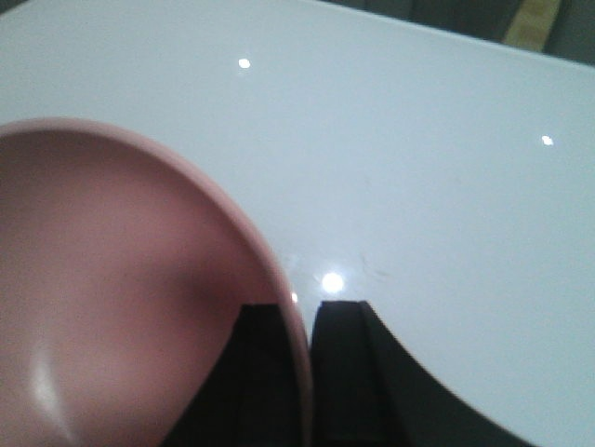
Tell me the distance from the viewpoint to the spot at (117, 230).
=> The camera is 15.0 cm from the spot at (117, 230).
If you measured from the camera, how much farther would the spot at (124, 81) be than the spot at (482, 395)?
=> The spot at (124, 81) is farther by 24.3 cm.
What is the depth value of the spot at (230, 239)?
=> Its depth is about 15.1 cm.
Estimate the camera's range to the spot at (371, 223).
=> It's 41.8 cm away.
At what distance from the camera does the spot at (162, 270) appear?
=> Looks like 15.8 cm.
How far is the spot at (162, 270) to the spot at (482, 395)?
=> About 26.3 cm.
